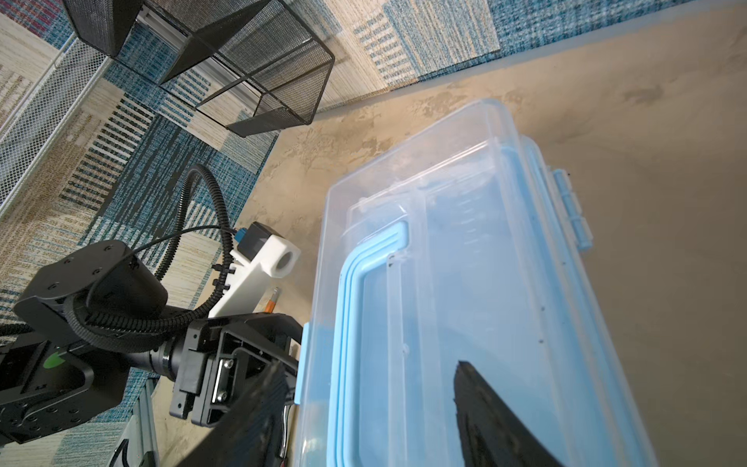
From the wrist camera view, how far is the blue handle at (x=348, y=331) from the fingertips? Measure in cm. 3.3 centimetres in a straight line.
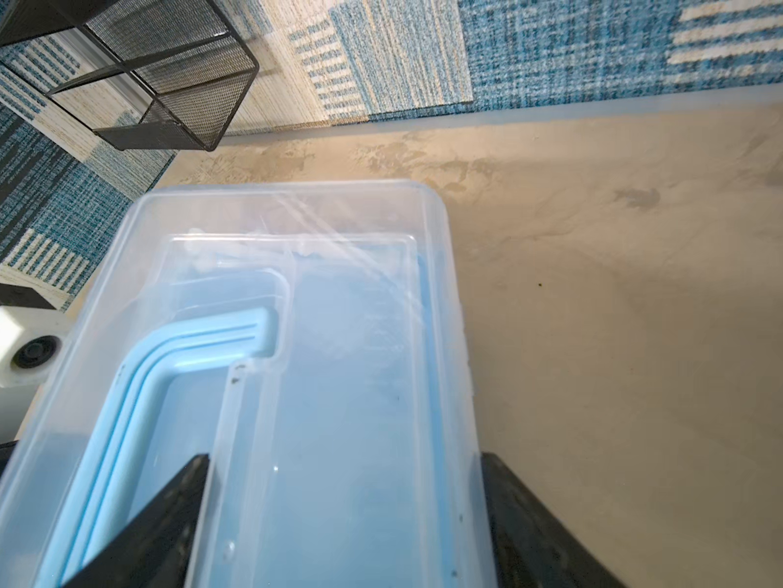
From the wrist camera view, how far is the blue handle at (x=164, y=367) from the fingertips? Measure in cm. 8.6 centimetres in a straight line.
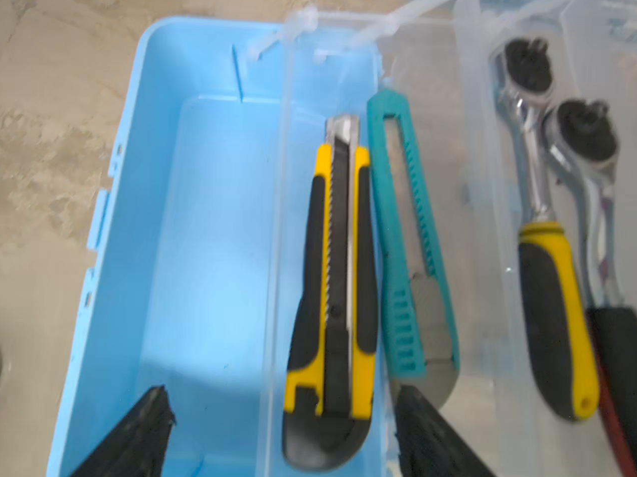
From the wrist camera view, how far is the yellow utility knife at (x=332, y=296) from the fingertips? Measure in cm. 7.1 centimetres in a straight line.
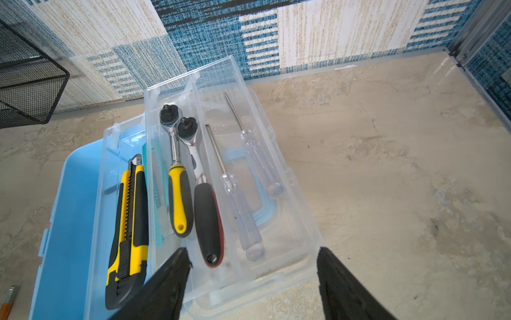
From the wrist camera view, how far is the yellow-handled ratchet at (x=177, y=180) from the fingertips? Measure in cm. 11.1 centimetres in a straight line.
